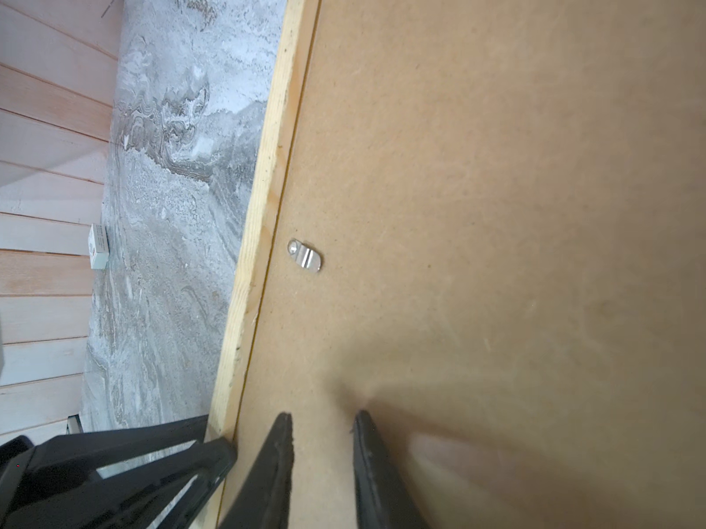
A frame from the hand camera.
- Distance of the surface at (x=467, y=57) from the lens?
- 0.087 meters
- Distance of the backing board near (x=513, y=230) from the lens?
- 0.078 meters
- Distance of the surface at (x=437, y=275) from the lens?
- 0.088 meters
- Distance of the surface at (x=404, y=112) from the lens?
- 0.098 meters
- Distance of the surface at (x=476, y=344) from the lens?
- 0.081 meters
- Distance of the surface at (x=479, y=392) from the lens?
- 0.080 meters
